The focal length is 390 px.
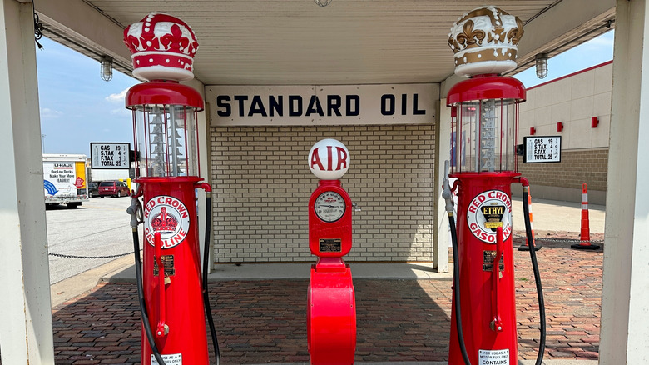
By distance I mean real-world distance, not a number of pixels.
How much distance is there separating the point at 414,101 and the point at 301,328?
3.99 meters

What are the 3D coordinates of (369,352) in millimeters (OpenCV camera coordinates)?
(447, 1701, 3934)

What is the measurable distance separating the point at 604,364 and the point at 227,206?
575 centimetres

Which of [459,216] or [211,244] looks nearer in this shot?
[459,216]

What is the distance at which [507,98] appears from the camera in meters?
2.81

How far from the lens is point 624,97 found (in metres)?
2.68

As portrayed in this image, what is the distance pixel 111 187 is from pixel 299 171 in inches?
996

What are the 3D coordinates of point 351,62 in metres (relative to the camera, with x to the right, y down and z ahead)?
(0.36, -1.58, 5.15)

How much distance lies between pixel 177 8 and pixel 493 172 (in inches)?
120

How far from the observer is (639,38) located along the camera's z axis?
2.56 m

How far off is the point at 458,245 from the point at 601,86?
686 inches

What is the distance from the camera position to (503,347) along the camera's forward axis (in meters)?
2.95

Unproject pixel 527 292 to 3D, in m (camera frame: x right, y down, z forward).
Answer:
(2.97, 1.61, 5.72)

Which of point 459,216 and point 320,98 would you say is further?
point 320,98

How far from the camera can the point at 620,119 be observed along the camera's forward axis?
271 centimetres

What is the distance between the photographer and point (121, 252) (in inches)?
356

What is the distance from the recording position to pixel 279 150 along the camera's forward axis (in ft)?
23.1

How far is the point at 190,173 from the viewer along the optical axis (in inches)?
123

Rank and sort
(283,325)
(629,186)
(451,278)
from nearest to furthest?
(629,186), (283,325), (451,278)

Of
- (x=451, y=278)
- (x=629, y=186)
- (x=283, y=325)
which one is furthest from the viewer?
(x=451, y=278)

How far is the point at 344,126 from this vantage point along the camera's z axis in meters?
7.02

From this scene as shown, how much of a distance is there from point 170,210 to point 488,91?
2.43 metres

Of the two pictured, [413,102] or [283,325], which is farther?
[413,102]
